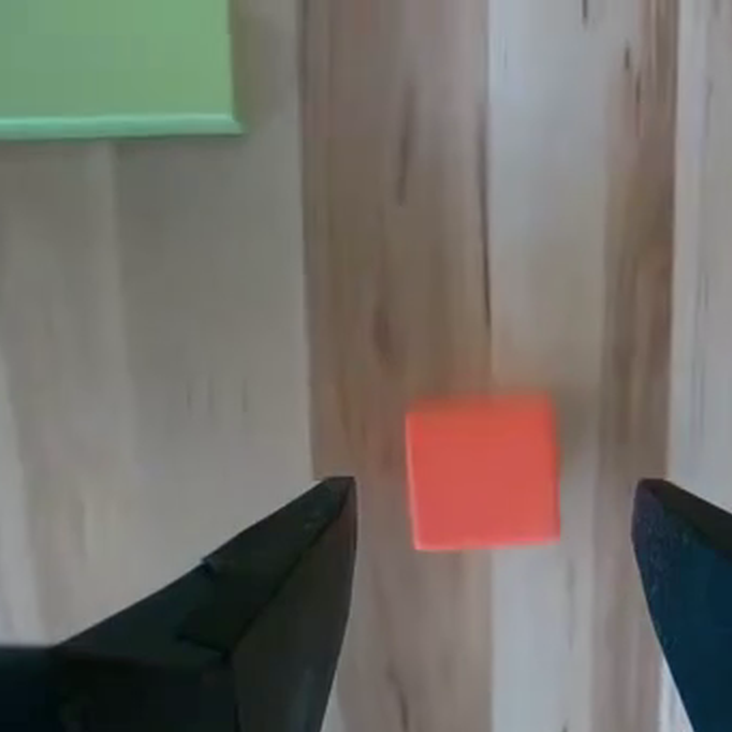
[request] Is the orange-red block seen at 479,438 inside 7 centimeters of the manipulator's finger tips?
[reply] yes
